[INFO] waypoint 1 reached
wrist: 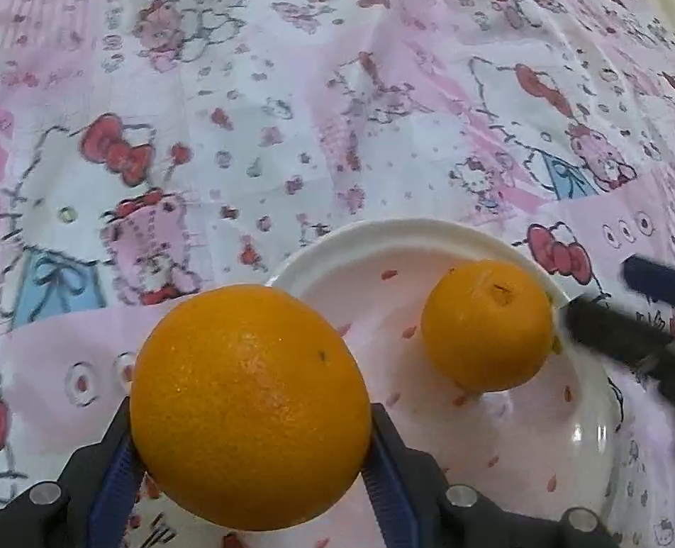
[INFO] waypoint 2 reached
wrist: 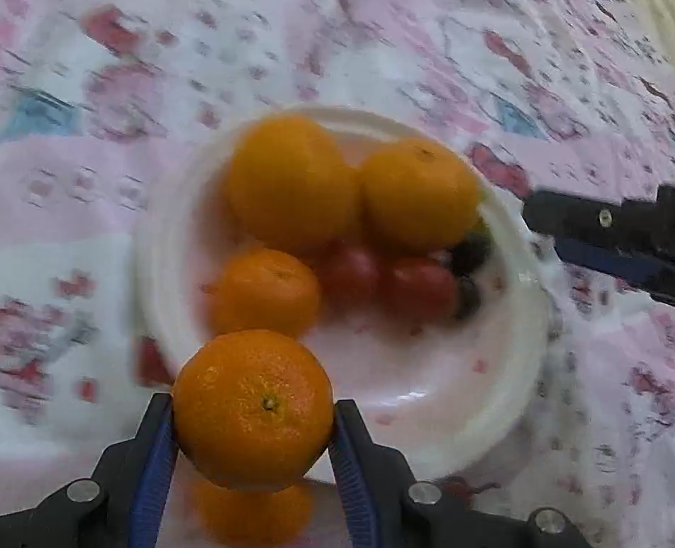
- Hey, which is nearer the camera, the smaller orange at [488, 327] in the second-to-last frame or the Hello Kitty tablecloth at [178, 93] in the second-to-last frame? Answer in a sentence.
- Pretty sure it's the smaller orange.
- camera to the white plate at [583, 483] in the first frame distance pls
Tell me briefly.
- Somewhere near 17.6 centimetres.
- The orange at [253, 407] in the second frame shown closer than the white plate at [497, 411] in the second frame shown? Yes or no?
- Yes
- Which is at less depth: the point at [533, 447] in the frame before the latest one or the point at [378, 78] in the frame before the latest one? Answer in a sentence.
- The point at [533, 447] in the frame before the latest one is nearer.
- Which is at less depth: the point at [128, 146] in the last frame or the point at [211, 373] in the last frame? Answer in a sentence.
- The point at [211, 373] in the last frame is nearer the lens.
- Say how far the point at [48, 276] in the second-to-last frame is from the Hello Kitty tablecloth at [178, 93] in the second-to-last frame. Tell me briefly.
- About 13.7 centimetres.
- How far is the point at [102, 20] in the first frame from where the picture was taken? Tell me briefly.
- 26.9 centimetres from the camera.
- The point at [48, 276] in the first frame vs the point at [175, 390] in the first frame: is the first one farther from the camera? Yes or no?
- Yes
